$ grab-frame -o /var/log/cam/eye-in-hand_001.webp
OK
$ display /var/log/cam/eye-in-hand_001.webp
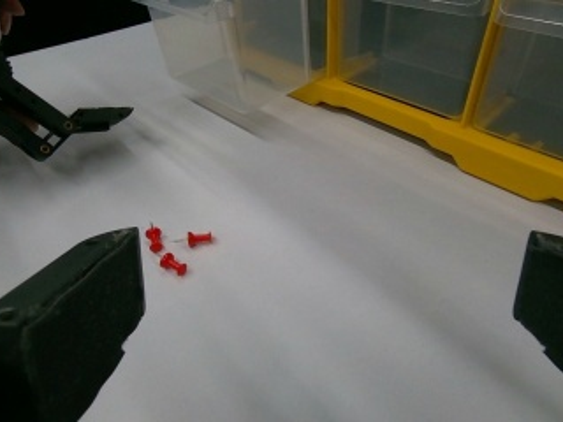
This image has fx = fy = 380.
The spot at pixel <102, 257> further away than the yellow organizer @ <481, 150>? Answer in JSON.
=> {"value": false}
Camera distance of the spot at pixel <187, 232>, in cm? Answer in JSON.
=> {"value_cm": 23.0}
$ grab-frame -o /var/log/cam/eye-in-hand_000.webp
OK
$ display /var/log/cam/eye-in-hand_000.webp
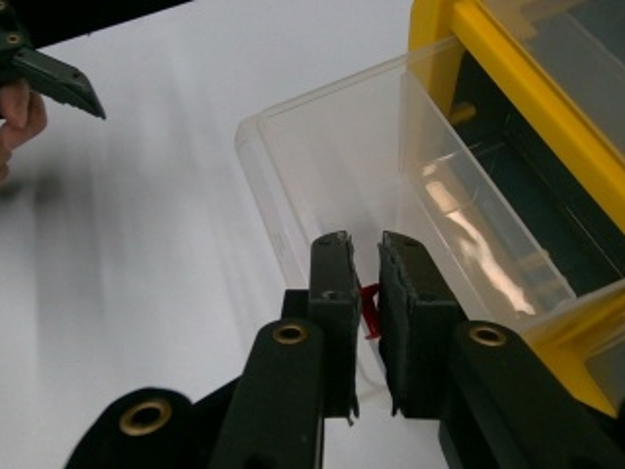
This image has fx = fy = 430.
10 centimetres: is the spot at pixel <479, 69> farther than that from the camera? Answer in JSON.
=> {"value": true}
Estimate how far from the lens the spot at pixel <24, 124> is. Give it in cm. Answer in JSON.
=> {"value_cm": 22.6}
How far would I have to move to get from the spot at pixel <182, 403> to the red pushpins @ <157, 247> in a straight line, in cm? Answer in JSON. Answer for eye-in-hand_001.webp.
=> {"value_cm": 9.1}
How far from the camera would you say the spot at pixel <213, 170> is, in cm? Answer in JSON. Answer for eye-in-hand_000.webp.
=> {"value_cm": 29.3}
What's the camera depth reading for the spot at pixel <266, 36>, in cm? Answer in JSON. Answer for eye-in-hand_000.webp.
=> {"value_cm": 35.2}
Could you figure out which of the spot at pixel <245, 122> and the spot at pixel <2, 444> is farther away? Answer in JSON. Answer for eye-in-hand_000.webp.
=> {"value": "spot at pixel <2, 444>"}
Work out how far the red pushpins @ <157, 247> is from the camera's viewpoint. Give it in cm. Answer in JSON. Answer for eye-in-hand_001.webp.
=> {"value_cm": 22.0}
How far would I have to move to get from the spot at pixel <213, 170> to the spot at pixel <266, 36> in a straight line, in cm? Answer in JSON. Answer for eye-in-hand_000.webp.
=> {"value_cm": 13.8}
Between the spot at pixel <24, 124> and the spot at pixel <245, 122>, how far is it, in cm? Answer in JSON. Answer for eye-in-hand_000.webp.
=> {"value_cm": 13.6}
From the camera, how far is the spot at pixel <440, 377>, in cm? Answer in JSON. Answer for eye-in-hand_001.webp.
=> {"value_cm": 15.5}
